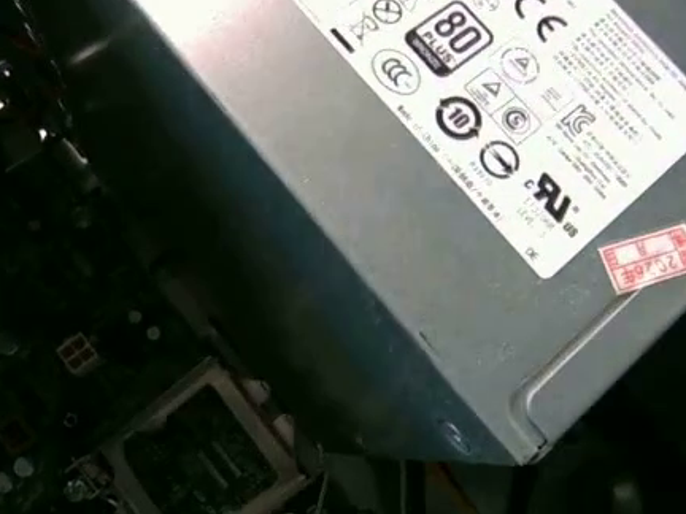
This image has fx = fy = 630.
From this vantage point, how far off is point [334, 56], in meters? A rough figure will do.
approximately 0.09 m

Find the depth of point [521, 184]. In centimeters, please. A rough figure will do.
approximately 9 cm

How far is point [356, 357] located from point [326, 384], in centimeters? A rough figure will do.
approximately 4 cm

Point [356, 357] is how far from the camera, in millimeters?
approximately 109 mm

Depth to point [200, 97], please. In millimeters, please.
approximately 89 mm

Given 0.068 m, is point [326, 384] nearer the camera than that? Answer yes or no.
no

